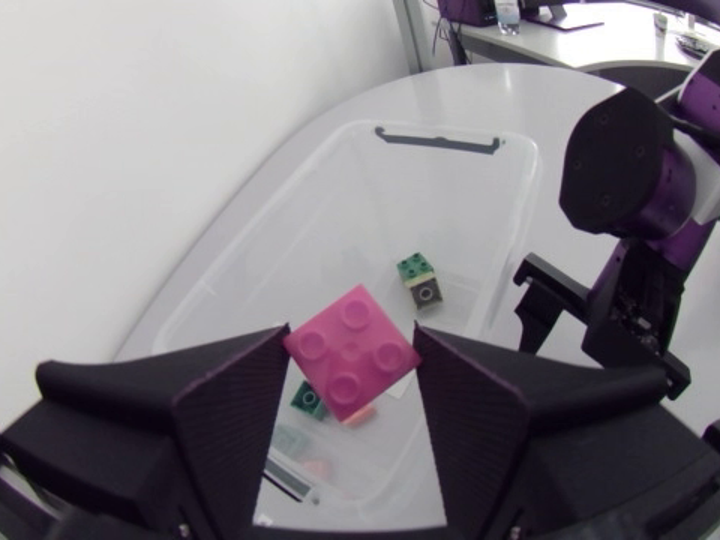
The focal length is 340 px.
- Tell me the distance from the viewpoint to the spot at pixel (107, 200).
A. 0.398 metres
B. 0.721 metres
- A. 0.398 metres
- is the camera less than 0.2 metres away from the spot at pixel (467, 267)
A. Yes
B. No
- B. No
